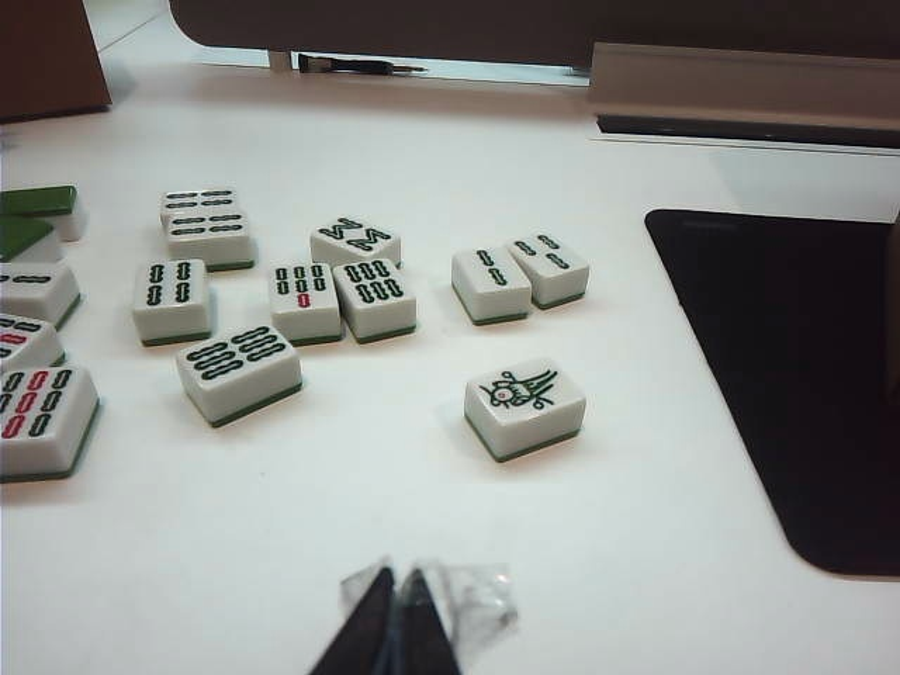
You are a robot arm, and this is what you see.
Prompt: How far does the face-up tile at column 525, row 407 lie from the point of view of this shot?
Response: 26.3 cm

Prompt: Give me the depth of the pen at column 357, row 63.
Response: 68.9 cm

Prompt: How wide must the gripper open to fit around the face-up tile at column 525, row 407?
Response: 4.9 cm

